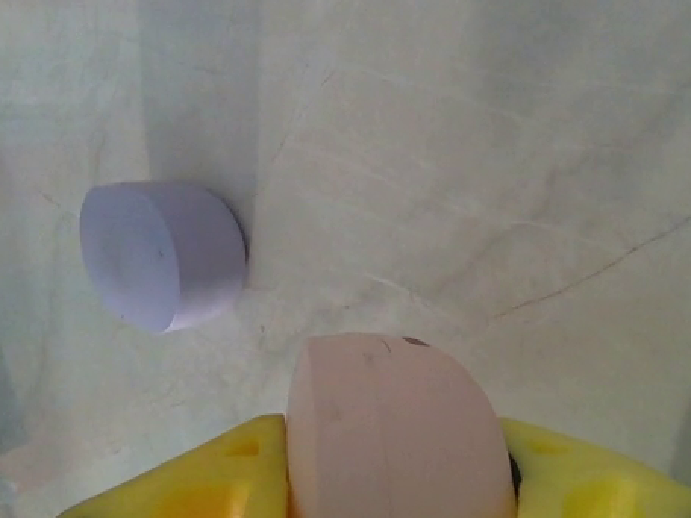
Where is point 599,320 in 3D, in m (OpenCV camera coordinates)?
(0.044, 0.011, 0.102)

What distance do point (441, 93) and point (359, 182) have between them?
0.030 metres

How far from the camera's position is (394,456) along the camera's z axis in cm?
6.6

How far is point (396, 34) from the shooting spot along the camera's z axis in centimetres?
12.0

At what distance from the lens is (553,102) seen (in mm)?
99

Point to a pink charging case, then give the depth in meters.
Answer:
(393, 453), 0.067 meters

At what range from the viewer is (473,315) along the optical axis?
12.1 cm

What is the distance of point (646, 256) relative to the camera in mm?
94

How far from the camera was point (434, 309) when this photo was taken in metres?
0.128

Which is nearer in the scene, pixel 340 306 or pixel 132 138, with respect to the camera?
pixel 340 306

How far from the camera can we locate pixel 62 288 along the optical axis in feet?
0.920

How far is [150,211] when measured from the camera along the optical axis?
0.514 feet

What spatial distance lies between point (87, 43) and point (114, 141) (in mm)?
38

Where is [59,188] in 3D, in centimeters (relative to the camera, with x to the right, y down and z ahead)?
(-12.1, -3.0, 26.0)

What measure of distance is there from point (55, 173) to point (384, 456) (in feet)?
0.788

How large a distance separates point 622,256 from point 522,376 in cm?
3.2

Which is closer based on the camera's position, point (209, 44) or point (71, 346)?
point (209, 44)

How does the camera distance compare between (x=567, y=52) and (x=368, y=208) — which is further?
(x=368, y=208)
